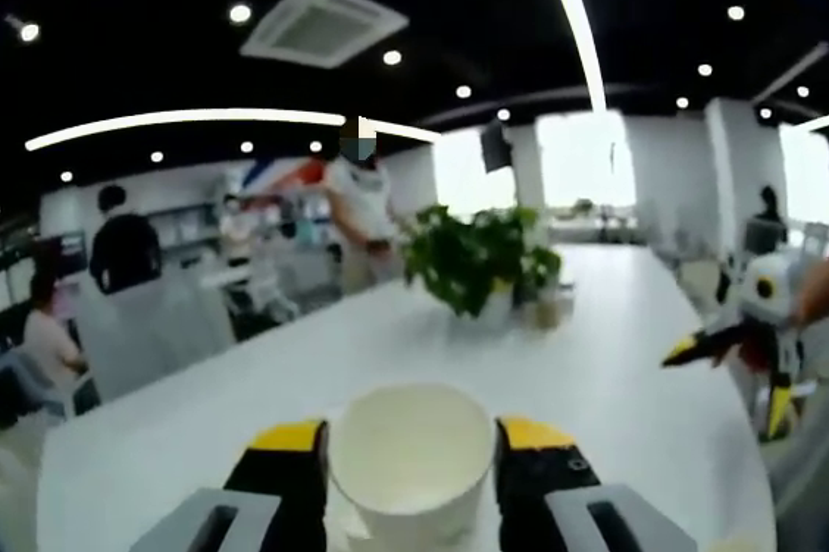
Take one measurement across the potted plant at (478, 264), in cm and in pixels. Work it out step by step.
True size ≈ 33.9 cm
Endpoints: (406, 263), (550, 266)
Size in pixels = sqrt((550 - 406)^2 + (266 - 263)^2) = 144 px
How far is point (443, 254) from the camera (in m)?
0.664
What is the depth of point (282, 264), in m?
2.649
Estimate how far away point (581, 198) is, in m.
3.537
